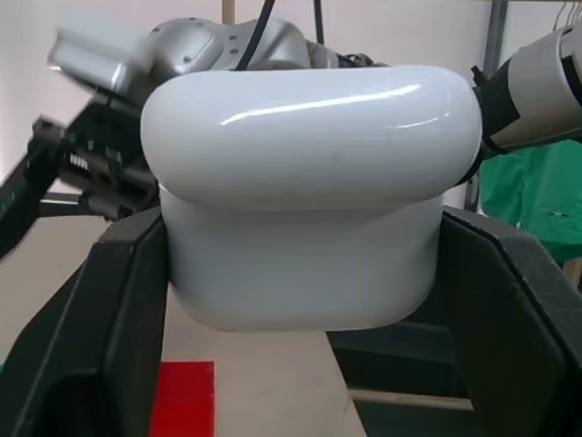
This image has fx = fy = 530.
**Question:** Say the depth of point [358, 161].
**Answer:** 0.08 metres

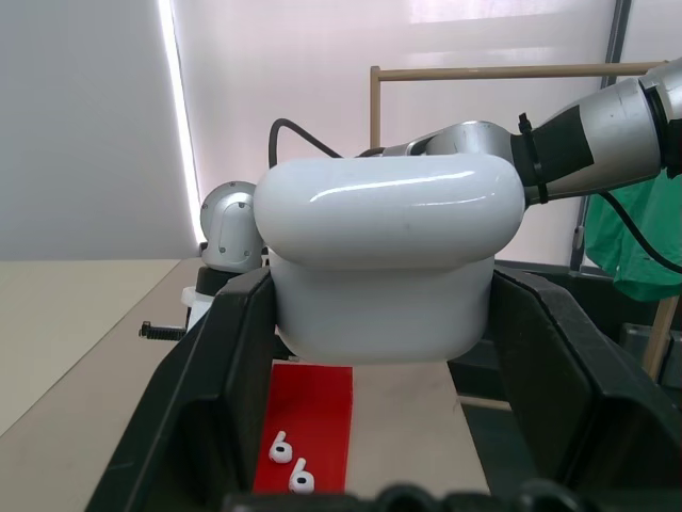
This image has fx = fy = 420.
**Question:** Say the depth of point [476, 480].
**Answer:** 0.28 metres

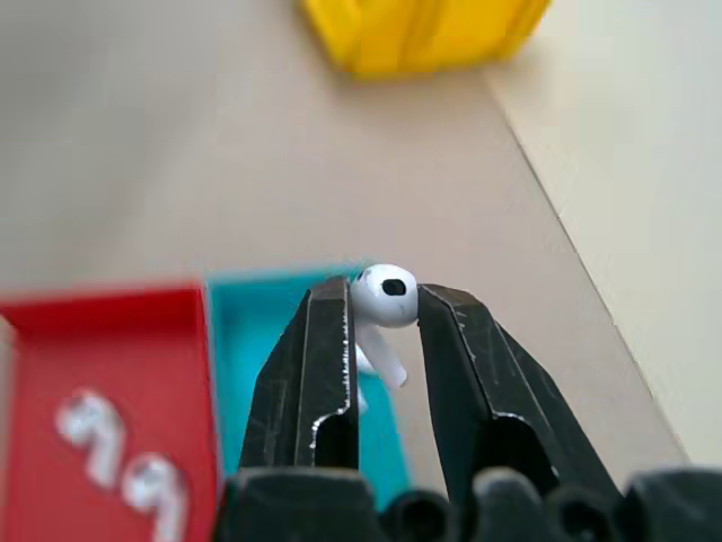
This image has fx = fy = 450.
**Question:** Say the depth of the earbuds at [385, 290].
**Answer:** 0.10 metres

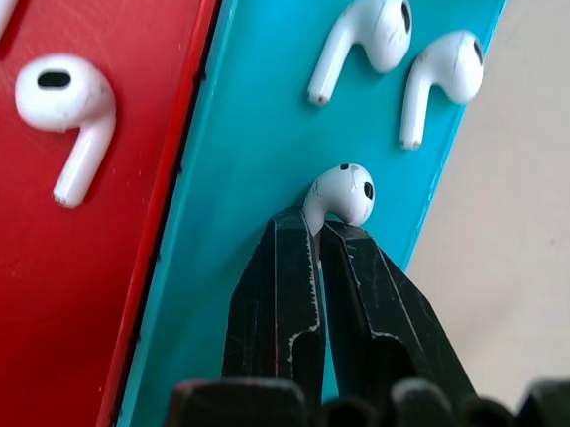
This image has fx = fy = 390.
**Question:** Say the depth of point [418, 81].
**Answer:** 0.10 metres

